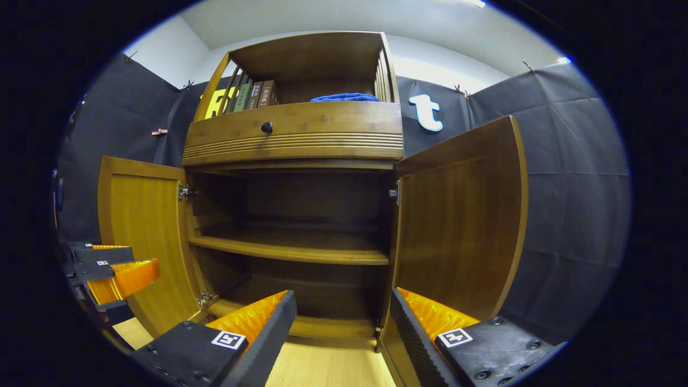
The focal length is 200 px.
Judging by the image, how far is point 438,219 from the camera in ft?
0.74

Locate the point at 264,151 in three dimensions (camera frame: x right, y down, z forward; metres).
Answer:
(-0.169, -0.103, 0.383)

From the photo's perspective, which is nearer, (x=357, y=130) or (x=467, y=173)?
(x=467, y=173)

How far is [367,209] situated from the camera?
71.2cm

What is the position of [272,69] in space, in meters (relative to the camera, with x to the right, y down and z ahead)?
(-0.298, -0.609, 0.637)

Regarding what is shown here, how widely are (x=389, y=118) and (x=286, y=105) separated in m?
0.23

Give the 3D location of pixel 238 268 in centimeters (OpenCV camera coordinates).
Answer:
(-41.6, 33.2, 64.0)

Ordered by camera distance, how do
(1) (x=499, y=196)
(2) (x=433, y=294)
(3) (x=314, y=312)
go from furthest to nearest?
(3) (x=314, y=312) > (2) (x=433, y=294) > (1) (x=499, y=196)

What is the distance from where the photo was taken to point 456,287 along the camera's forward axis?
164mm

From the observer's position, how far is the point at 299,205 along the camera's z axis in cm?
71.4

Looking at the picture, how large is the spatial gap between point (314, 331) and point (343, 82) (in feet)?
3.56

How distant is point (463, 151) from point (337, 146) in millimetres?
255

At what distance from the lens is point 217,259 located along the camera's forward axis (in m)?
0.52

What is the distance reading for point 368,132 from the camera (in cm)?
38.2

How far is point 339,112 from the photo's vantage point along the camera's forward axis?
389 millimetres

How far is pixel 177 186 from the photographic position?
0.36 m

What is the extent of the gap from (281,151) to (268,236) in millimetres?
302

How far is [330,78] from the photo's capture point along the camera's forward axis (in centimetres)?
75.0

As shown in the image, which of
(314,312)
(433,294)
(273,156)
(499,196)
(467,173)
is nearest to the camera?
(499,196)

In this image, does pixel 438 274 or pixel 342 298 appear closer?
pixel 438 274

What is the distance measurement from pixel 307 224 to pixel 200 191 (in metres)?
0.40

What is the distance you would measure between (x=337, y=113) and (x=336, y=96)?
15.1cm

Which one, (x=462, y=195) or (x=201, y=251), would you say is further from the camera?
(x=201, y=251)
